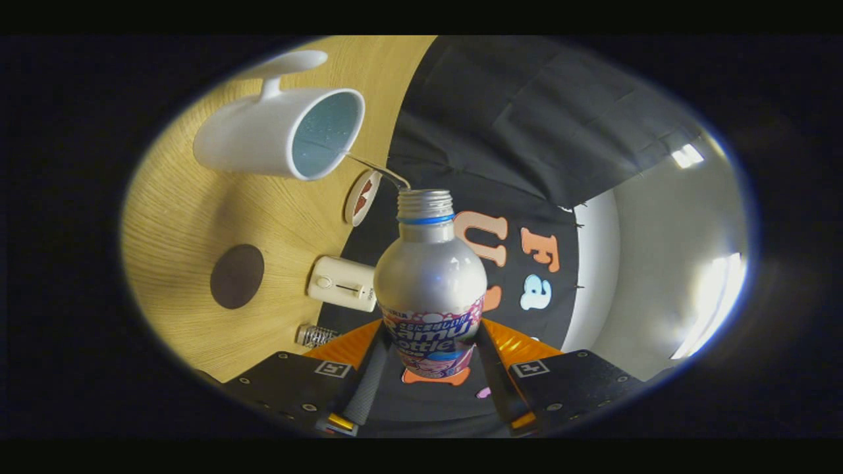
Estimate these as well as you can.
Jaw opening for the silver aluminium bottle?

Around 5.9 centimeters.

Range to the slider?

Around 48.4 centimeters.

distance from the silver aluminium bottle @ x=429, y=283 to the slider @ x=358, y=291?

Around 43.2 centimeters.

